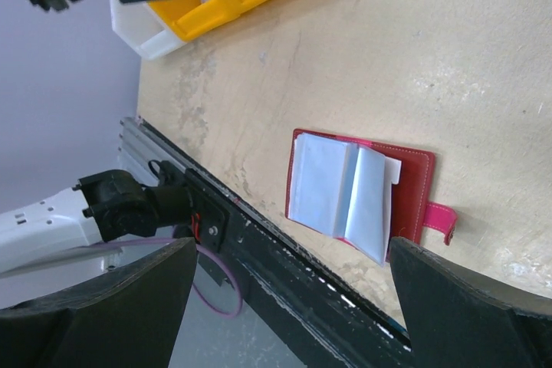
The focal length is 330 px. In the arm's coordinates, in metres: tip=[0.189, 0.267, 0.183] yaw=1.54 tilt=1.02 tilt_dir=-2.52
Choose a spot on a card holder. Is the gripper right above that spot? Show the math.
Card holder: pixel (412, 188)
Where the gripper would land: (438, 210)
Gap right in the picture ≈ -0.020 m
Gap up in the picture ≈ 0.017 m
Picture right, in the arm's axes = (cos(yaw), sin(yaw)) = (cos(1.54), sin(1.54)) = (0.031, 1.000)
Picture up, in the arm's axes = (-sin(yaw), cos(yaw)) = (-1.000, 0.031)
Move = gap right × picture right + gap up × picture up = -0.020 × (0.031, 1.000) + 0.017 × (-1.000, 0.031) = (-0.018, -0.019) m
New position = tip + move = (0.189, 0.267) + (-0.018, -0.019) = (0.171, 0.248) m
Distance to move = √((-0.018)² + (-0.019)²) = 0.026 m
Lined up (within 0.02 m)? 0.026 ≥ 0.02, so no
